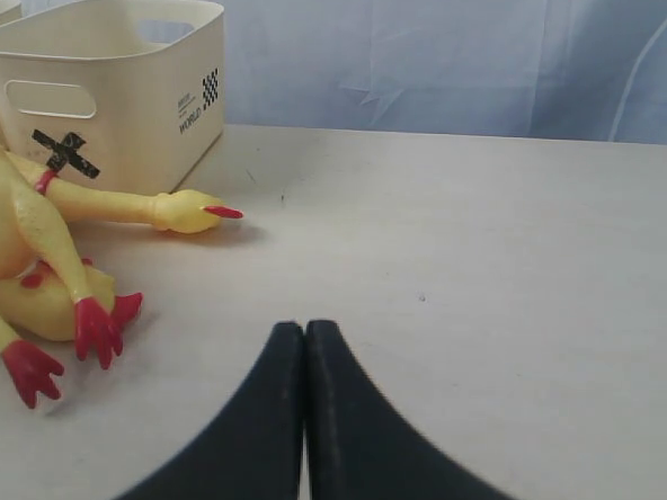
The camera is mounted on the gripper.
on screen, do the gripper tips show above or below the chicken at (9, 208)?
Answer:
below
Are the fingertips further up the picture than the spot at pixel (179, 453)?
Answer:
yes
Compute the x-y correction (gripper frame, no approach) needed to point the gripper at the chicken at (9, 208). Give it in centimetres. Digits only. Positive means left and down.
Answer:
18.9, 5.3
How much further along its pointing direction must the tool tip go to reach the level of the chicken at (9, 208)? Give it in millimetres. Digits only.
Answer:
244
